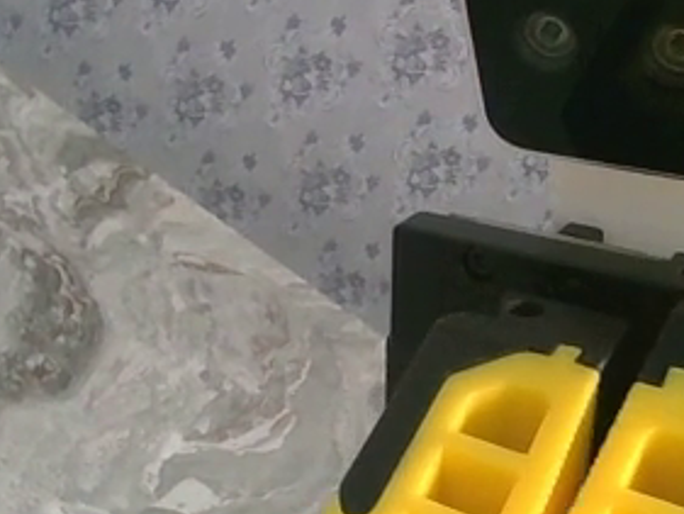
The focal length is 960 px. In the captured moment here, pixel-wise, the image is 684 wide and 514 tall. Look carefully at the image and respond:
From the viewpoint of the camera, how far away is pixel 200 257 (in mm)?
640

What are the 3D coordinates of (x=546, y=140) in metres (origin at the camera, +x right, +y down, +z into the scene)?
(0.031, -0.018, 0.142)

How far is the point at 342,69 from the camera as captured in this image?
27.09 inches

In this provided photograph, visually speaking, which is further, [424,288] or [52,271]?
[52,271]

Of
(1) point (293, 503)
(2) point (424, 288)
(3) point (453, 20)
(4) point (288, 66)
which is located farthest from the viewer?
(4) point (288, 66)

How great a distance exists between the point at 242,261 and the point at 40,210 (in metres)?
0.139

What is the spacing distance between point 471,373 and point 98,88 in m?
0.664

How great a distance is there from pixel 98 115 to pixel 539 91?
663mm

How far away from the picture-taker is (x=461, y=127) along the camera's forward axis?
2.239 feet

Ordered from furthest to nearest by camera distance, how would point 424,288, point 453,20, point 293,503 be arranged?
point 453,20 → point 293,503 → point 424,288

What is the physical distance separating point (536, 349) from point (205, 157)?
2.077 feet

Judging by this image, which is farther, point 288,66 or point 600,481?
point 288,66

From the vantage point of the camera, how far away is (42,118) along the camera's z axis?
0.657 meters

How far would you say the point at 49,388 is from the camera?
1.621ft

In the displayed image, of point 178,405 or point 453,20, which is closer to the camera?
point 178,405

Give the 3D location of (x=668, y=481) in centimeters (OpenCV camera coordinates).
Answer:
(4.1, 2.8, 11.8)

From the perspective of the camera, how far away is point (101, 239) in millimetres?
598

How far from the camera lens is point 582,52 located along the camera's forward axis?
12.7 centimetres

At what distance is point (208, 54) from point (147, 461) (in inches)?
13.12

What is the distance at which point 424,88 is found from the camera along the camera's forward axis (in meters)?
0.677

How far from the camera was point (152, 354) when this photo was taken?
0.551 meters

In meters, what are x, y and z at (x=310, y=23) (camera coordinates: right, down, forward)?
(-0.022, -0.166, 0.679)

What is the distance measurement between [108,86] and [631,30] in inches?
26.19
